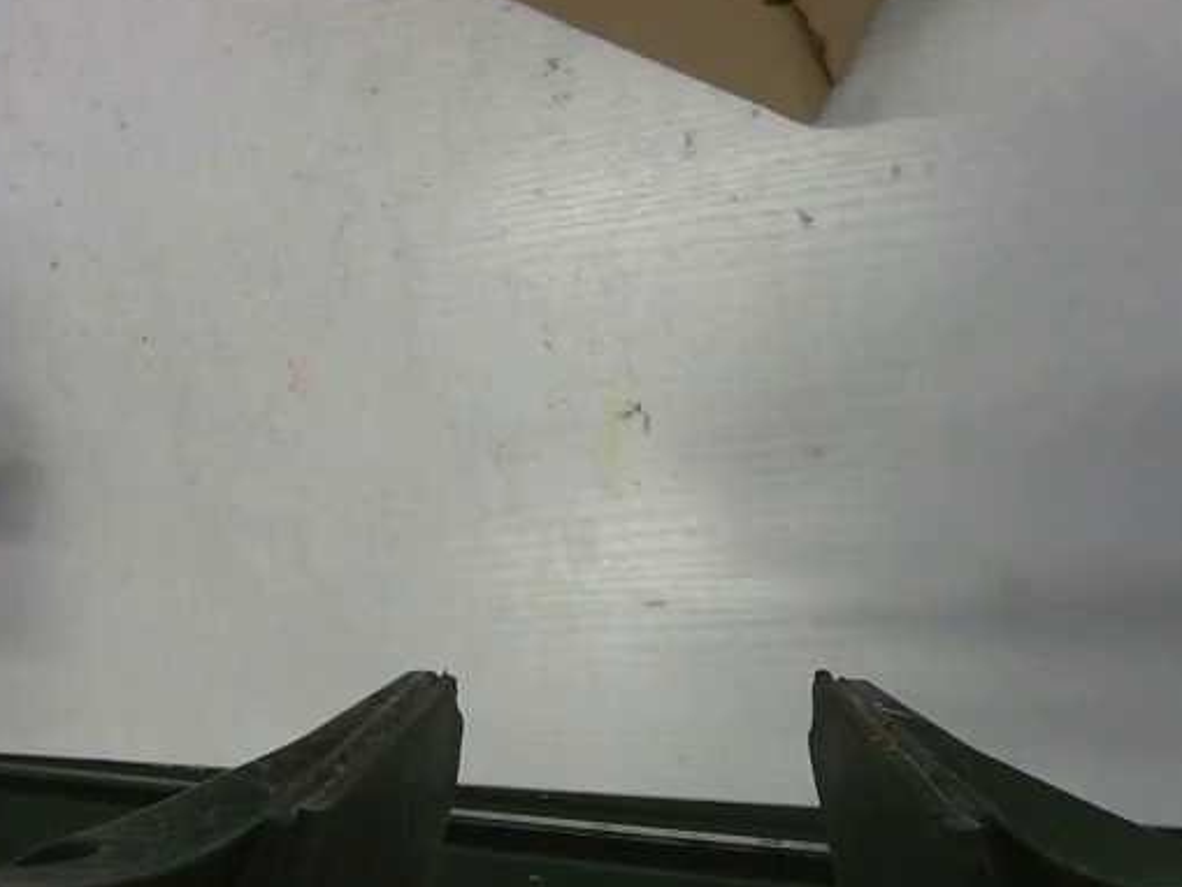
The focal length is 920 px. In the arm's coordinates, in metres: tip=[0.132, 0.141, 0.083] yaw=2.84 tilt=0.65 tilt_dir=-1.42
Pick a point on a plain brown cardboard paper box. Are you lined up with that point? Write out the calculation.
Plain brown cardboard paper box: pixel (772, 42)
Where the gripper would land if it went straight down: (733, 521)
Offset right in the image ≈ 0.012 m
Offset up in the image ≈ 0.099 m
Image right, in the arm's axes = (cos(yaw), sin(yaw)) = (cos(2.84), sin(2.84)) = (-0.955, 0.297)
Image up, in the arm's axes = (-sin(yaw), cos(yaw)) = (-0.297, -0.955)
Move = offset right × image right + offset up × image up = 0.012 × (-0.955, 0.297) + 0.099 × (-0.297, -0.955) = (-0.041, -0.091) m
Target = tip + move = (0.132, 0.141) + (-0.041, -0.091) = (0.091, 0.050) m
Length of the move = √((-0.041)² + (-0.091)²) = 0.100 m
Lined up (within 0.02 m)? 0.100 ≥ 0.02, so no
